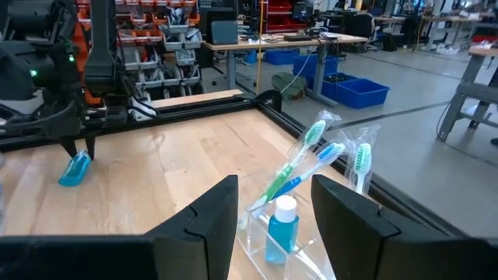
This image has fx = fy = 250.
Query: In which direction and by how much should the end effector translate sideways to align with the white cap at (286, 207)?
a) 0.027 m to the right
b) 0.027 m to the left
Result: a
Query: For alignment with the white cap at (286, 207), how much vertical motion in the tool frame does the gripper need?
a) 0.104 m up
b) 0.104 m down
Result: b
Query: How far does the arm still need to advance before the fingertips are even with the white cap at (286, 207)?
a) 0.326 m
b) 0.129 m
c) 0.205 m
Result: b
